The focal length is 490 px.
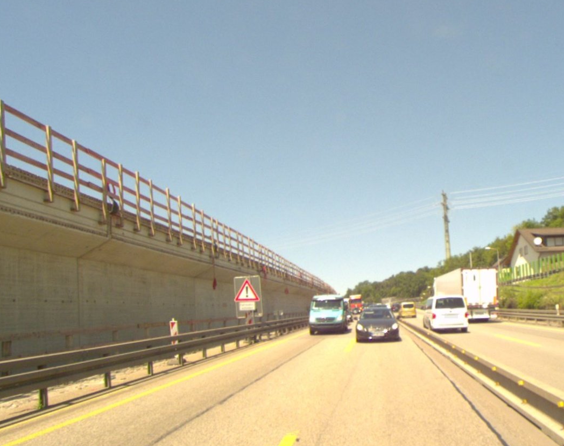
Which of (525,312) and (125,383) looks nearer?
(125,383)

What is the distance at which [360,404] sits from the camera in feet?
25.4

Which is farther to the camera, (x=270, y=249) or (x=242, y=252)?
(x=270, y=249)

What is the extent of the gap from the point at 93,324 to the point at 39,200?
505 cm

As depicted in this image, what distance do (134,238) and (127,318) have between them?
10.4 ft

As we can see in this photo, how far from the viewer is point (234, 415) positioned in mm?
7722

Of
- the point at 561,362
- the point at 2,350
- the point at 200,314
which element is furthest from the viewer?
the point at 200,314

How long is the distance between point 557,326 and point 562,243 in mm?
46320

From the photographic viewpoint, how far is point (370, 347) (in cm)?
1815

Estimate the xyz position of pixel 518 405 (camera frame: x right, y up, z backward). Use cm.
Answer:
(324, -246, -594)

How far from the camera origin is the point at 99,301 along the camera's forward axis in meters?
17.8

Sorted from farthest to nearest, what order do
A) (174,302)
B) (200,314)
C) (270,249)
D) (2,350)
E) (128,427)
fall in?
(270,249) > (200,314) > (174,302) > (2,350) > (128,427)

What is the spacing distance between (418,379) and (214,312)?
1992cm

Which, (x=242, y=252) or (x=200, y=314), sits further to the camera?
(x=242, y=252)

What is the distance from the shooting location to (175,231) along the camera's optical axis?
865 inches

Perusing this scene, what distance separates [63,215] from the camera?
14820 mm

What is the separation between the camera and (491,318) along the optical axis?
30.6m

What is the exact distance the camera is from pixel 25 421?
855cm

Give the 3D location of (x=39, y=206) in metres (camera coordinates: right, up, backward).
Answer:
(-5.81, 0.24, -13.93)

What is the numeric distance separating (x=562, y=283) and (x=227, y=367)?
30268 millimetres

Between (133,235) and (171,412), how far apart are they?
35.9 ft

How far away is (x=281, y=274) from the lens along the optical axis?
141ft

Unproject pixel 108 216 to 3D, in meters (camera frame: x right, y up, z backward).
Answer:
(-5.14, 0.04, -16.94)
